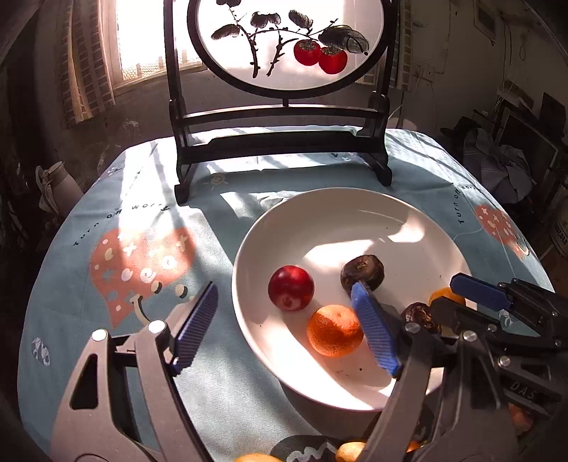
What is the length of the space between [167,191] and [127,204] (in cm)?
7.5

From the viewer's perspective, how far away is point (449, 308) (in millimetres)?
107

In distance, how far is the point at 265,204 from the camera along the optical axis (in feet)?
0.954

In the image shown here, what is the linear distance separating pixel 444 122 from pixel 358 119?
1.969 ft

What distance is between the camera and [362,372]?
0.144 metres

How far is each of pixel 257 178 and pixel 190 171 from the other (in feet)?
0.391

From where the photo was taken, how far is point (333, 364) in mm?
151

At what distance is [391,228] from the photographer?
267 mm

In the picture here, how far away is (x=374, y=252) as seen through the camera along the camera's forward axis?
242mm

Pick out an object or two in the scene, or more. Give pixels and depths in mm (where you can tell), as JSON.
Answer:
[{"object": "dark brown fruit", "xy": [361, 272], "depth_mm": 191}, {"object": "white plate", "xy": [419, 220], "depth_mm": 254}, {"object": "pale jug", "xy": [56, 184]}, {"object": "red plum", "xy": [291, 287], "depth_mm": 172}, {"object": "round painted screen", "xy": [284, 46], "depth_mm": 242}, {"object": "yellow-orange fruit", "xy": [440, 293]}]

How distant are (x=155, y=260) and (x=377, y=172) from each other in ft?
1.245

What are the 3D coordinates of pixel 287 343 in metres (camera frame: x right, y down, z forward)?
(0.003, 0.098, 0.163)

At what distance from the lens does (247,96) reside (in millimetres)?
804

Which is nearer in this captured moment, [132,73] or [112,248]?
[112,248]

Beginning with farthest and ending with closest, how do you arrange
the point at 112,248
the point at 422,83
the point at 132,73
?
the point at 422,83 → the point at 132,73 → the point at 112,248

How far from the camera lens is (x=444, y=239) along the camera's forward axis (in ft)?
0.731

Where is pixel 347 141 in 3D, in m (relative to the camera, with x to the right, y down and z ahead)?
(0.116, -0.153, 0.367)

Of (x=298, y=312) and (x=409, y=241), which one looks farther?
(x=409, y=241)
